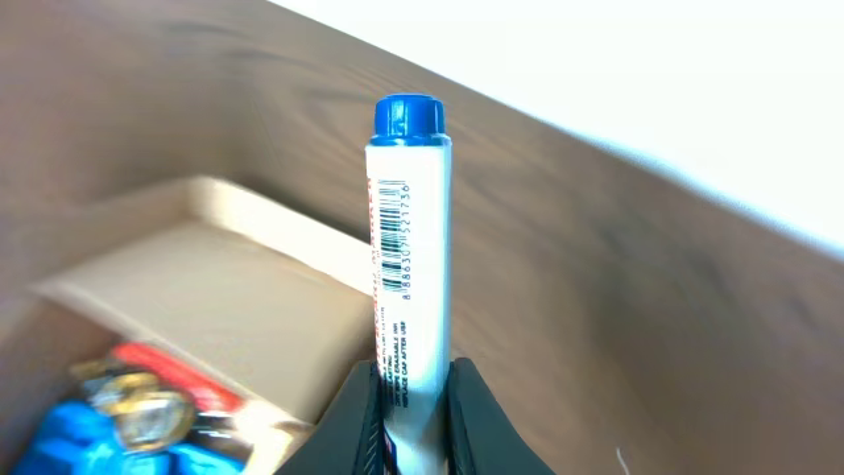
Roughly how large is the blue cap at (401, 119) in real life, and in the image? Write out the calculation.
Physical span ~ 1.1 cm
Edge pixels: (376, 119), (443, 119)
Span in pixels = 443 - 376 = 67 px
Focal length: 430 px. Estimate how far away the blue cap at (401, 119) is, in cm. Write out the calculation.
Depth = focal length * physical span / span in pixels = 430 * 1.1 / 67 = 7.1 cm
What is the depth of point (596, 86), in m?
0.393
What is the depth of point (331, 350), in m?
0.295
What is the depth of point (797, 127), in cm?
33.0
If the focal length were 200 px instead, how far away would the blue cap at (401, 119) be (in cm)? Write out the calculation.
Depth = focal length * physical span / span in pixels = 200 * 1.1 / 67 = 3.3 cm
